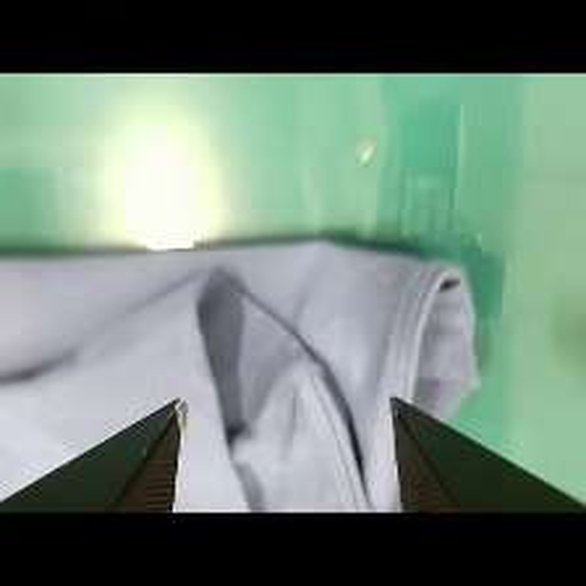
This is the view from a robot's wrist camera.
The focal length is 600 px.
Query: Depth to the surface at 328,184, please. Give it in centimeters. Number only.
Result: 25.1
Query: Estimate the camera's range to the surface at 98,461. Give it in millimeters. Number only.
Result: 123
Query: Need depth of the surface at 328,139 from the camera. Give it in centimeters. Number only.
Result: 24.6
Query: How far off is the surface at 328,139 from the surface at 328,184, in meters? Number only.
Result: 0.018
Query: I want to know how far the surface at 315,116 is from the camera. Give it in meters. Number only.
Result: 0.245
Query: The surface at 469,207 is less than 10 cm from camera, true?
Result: no
